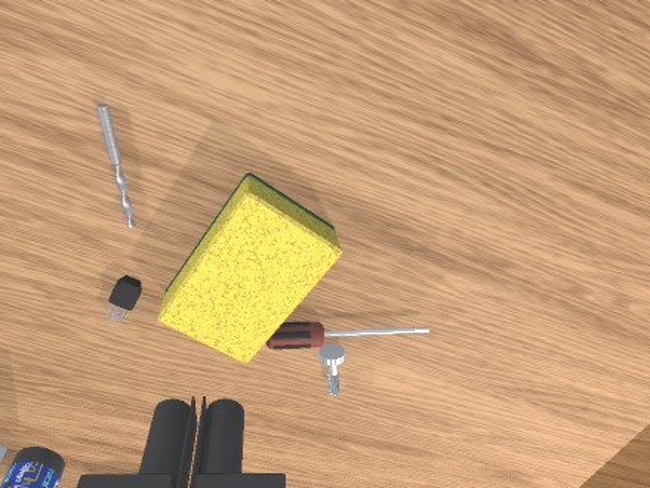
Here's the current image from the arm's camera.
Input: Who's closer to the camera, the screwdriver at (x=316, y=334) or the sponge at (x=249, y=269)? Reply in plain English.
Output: the sponge
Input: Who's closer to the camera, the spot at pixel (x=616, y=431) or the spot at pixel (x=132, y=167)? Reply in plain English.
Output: the spot at pixel (x=132, y=167)
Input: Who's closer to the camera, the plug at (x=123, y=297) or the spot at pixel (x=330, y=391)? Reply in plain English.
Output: the plug at (x=123, y=297)
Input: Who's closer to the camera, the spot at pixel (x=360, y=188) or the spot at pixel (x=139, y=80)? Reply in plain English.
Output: the spot at pixel (x=139, y=80)
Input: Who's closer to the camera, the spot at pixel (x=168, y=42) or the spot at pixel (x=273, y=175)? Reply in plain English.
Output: the spot at pixel (x=168, y=42)
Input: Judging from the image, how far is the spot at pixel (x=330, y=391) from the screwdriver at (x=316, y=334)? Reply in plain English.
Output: Somewhere around 61 millimetres.
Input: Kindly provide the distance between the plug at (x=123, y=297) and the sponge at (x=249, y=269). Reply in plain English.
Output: The distance is about 93 millimetres.
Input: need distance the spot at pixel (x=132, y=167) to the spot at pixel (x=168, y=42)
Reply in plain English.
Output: It's about 73 millimetres.
